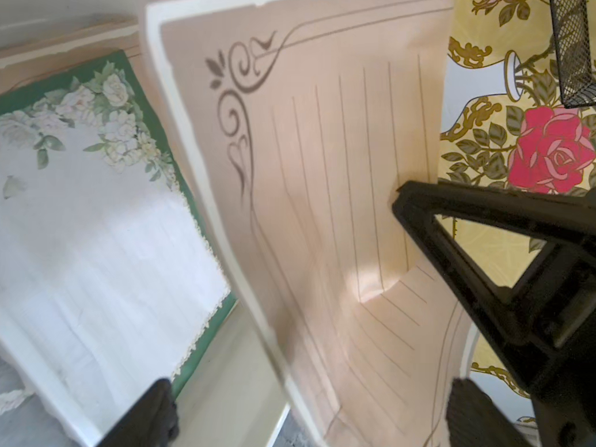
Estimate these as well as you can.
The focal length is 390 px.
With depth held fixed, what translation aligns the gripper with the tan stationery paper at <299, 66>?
Left by 0.1 inches, up by 2.6 inches.
